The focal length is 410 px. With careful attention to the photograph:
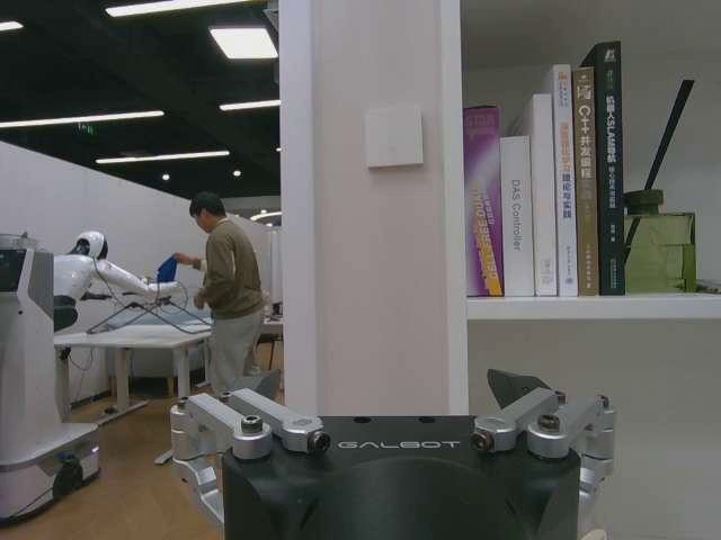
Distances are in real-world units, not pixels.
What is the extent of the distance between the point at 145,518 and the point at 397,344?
1.97m

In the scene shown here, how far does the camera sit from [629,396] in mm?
610

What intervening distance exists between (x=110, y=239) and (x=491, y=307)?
438.0 cm

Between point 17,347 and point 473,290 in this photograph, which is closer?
point 473,290

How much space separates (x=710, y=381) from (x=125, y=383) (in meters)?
3.72

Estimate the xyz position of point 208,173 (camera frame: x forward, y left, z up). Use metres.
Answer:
(6.031, 2.081, 1.358)

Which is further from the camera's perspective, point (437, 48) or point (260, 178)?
point (260, 178)

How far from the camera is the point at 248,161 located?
5930mm

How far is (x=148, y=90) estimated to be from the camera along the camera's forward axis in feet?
17.30

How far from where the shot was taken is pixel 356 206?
66.9 cm

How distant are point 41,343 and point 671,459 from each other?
8.124 ft

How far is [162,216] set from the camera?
4744mm

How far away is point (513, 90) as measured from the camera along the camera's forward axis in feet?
2.02

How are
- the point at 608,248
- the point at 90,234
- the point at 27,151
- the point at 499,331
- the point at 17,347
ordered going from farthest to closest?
the point at 27,151 → the point at 90,234 → the point at 17,347 → the point at 499,331 → the point at 608,248

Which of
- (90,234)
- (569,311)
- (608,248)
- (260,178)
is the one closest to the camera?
(569,311)

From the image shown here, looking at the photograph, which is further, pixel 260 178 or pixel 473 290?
pixel 260 178

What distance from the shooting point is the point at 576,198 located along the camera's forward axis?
440 millimetres

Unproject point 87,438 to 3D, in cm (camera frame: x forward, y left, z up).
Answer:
(226.8, 146.6, -97.1)

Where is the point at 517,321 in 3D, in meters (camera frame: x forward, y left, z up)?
(0.627, -0.260, -0.087)

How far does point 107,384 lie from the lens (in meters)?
3.78

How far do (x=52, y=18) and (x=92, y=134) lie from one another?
7.826 feet

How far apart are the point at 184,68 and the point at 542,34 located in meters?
5.75

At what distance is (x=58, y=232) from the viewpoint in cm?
352.0
